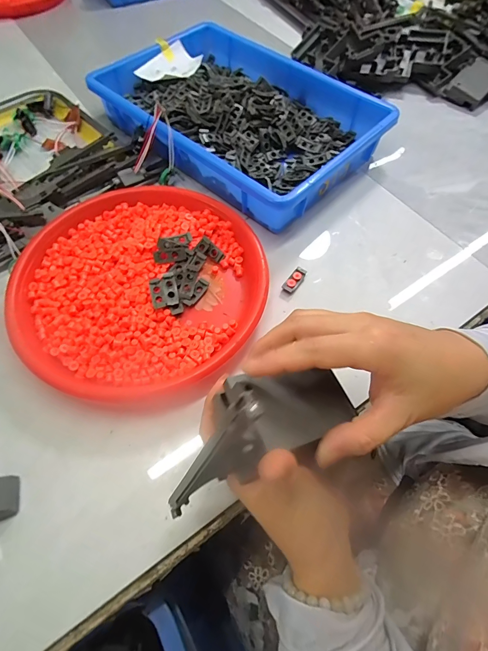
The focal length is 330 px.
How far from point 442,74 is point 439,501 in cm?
64.5

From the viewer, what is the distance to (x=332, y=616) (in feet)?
0.636

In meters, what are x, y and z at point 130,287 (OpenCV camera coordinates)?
(-0.122, -0.041, 0.360)

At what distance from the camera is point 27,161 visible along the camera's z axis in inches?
18.35

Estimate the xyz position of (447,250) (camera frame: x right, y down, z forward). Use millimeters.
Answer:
(246, -91, 403)

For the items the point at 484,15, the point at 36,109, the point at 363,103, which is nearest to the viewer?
the point at 363,103

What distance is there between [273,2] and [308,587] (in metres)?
1.000

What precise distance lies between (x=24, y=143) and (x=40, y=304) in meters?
0.283

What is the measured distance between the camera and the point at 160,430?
297 millimetres

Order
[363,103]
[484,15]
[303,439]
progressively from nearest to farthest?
[303,439]
[363,103]
[484,15]

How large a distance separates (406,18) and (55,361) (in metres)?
0.921

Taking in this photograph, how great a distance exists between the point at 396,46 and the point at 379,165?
254 mm

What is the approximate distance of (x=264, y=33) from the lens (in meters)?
0.680

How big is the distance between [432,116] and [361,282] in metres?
0.363

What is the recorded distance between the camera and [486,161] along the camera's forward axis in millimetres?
498

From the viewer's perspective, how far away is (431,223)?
0.430 m

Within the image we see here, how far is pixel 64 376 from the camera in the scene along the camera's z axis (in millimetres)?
295

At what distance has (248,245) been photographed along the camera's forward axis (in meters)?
0.374

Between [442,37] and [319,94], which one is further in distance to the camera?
[442,37]

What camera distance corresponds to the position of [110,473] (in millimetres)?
284

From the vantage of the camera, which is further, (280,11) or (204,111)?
(280,11)

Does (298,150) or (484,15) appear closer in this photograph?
(298,150)

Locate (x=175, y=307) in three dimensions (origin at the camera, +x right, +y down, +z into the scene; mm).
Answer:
(-73, -19, 351)
